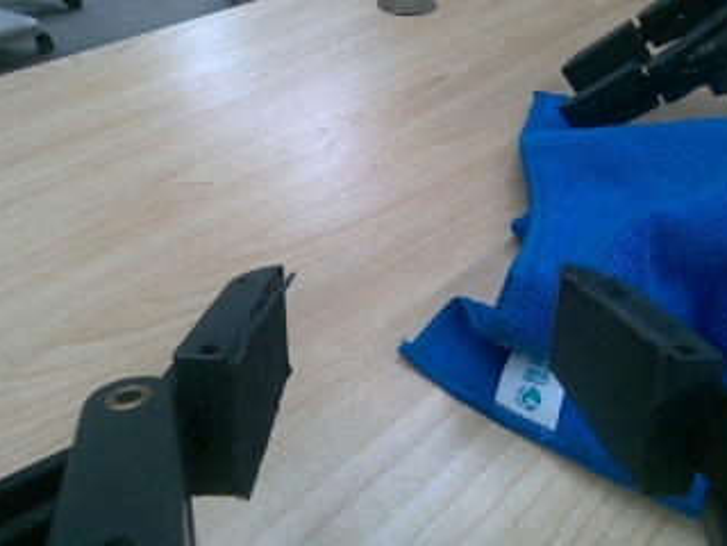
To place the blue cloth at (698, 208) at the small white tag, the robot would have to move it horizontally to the left in the image.
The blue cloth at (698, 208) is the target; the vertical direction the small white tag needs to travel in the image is up.
